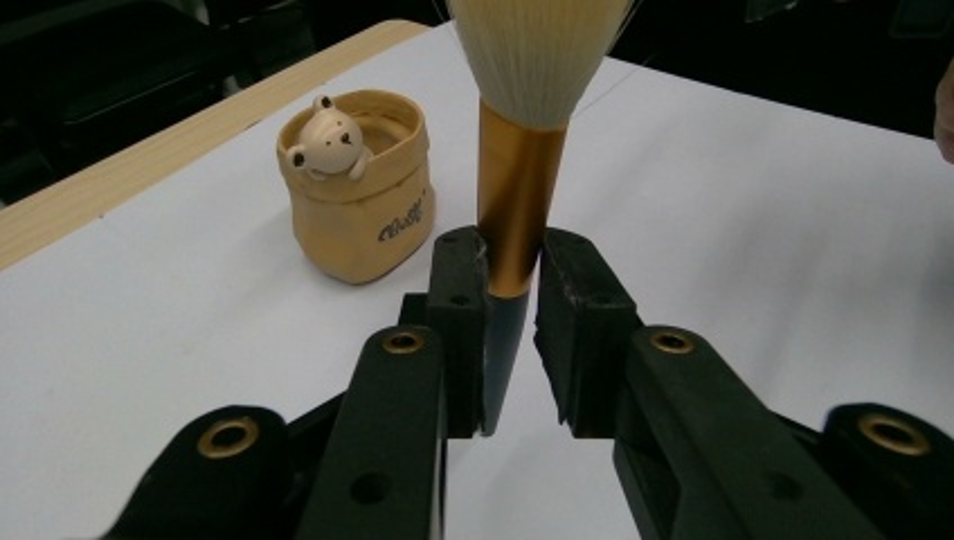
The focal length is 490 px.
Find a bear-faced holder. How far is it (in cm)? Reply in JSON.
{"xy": [356, 174], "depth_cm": 22.4}
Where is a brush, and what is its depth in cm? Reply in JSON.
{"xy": [534, 41], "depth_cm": 7.3}
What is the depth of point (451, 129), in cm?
38.5
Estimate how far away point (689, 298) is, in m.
0.270
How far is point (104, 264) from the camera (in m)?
0.291
